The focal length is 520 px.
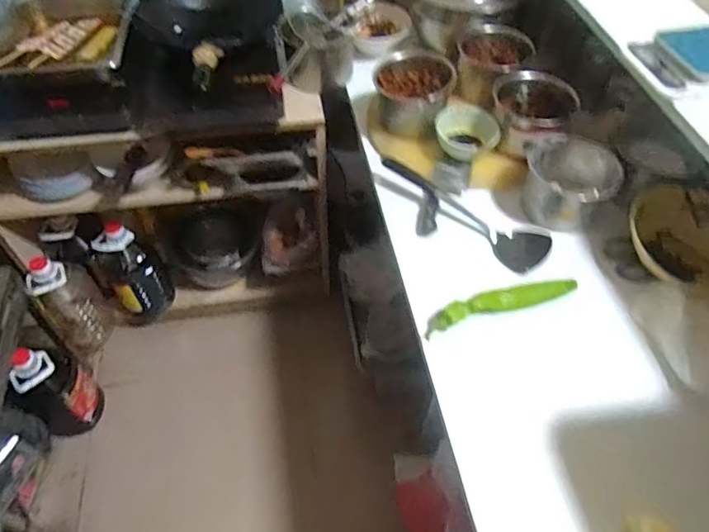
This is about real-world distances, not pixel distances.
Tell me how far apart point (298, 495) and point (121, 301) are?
2.285ft

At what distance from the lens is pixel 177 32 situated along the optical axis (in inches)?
41.90

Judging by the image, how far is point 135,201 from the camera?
1.197 meters

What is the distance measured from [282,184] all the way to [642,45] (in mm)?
719

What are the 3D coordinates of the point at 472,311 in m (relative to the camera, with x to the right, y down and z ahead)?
(0.177, 0.067, 0.784)

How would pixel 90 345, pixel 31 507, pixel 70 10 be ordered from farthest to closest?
1. pixel 90 345
2. pixel 31 507
3. pixel 70 10

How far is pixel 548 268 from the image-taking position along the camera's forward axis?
0.845m

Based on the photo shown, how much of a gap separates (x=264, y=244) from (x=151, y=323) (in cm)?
40.6

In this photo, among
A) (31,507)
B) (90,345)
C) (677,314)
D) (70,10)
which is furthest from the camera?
(90,345)

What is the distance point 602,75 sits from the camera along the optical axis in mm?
1013

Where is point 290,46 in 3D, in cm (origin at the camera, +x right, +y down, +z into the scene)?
(-13.7, -46.5, 111.5)

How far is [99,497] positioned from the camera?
1.299 meters

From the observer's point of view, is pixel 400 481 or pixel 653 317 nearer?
pixel 653 317

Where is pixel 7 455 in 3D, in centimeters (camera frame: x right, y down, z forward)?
(-73.8, 40.2, 111.6)

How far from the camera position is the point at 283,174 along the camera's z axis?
114.4 cm

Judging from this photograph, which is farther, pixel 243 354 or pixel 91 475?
pixel 243 354

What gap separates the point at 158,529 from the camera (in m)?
1.275

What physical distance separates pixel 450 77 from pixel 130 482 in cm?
122.2

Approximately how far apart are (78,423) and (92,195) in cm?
58.1

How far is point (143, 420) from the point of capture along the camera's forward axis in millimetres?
1416

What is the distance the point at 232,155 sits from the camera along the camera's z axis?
3.604ft

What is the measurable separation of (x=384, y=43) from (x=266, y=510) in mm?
1170

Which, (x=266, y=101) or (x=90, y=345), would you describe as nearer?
(x=266, y=101)
